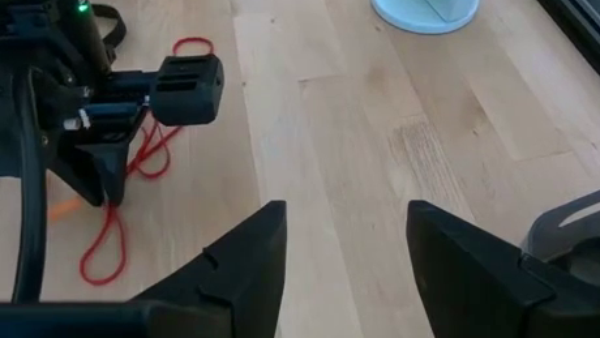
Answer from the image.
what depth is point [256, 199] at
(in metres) 0.297 metres
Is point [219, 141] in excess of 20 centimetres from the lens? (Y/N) Y
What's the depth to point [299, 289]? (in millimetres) 263 millimetres
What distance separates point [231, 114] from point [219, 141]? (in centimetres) 2.8 centimetres
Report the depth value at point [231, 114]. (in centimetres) 33.8 centimetres
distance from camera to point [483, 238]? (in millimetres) 82 millimetres
